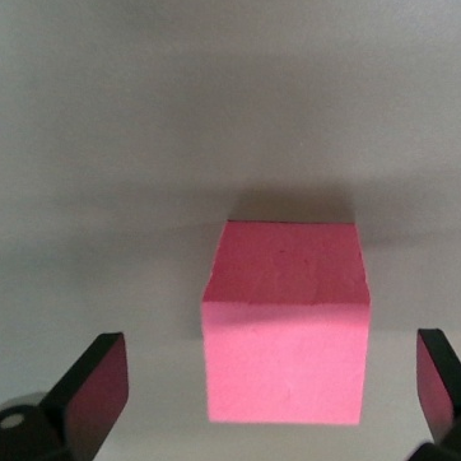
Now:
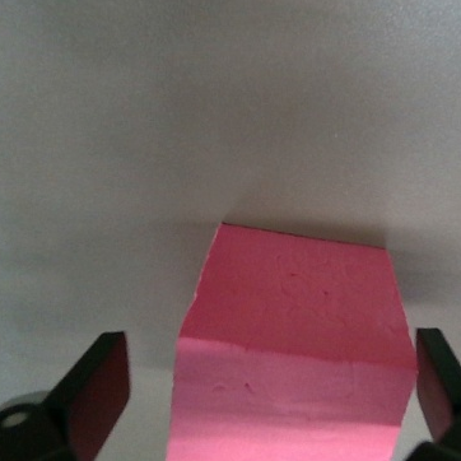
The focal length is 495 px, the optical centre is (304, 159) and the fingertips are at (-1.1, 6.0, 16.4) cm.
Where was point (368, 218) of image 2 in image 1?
[338, 190]
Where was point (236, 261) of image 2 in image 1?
[239, 246]
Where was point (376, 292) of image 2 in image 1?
[344, 256]
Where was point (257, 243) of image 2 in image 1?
[255, 232]
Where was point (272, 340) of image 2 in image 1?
[267, 296]
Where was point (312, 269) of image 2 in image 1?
[296, 245]
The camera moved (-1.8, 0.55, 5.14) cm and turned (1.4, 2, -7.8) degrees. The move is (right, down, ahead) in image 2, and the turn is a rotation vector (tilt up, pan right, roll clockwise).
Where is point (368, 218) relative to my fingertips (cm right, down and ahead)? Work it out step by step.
Same point in image 1: (338, 190)
Lens distortion: small
Corrected for the turn = (338, 190) rotated by (-1.4, -2, 7.8) degrees = (315, 205)
Shift in x = 315 − 368 = -53 px
Pixels from centre = 315 − 304 = 11 px
Depth = (focal length × move right − pixels from centre × move ahead) / shift = (495 × (-1.8) − 11 × 5.14) / (-53) = (-891 − 56.54) / (-53) = -947.54 / (-53) = 17.9 cm
Right of the camera = (x − centre x) × depth / focal length = (368 − 304) × 17.9 / 495 = 2.3 cm
Down from the camera = (y − centre y) × depth / focal length = (218 − 159) × 17.9 / 495 = 2.1 cm
From the fingertips = (right, down, depth) − fingertips = (2.3, 2.1, 17.9) − (-1.1, 6.0, 16.4) = (3.4, -3.9, 1.5) cm
Between the fingers? no
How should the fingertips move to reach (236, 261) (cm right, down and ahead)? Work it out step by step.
Same point in image 1: (239, 246)
Lens distortion: small
Corrected for the turn = (239, 246) rotated by (-1.4, -2, 7.8) degrees = (209, 248)
Shift in x = 209 − 236 = -27 px
Pixels from centre = 209 − 304 = -95 px
Depth = (focal length × move right − pixels from centre × move ahead) / shift = (495 × (-1.8) − (-95) × 5.14) / (-27) = (-891 − (-488.3)) / (-27) = -402.7 / (-27) = 14.9 cm
Right of the camera = (x − centre x) × depth / focal length = (236 − 304) × 14.9 / 495 = -2.0 cm
Down from the camera = (y − centre y) × depth / focal length = (261 − 159) × 14.9 / 495 = 3.1 cm
From the fingertips = (right, down, depth) − fingertips = (-2.0, 3.1, 14.9) − (-1.1, 6.0, 16.4) = (-0.9, -2.9, -1.5) cm
Between the fingers? no
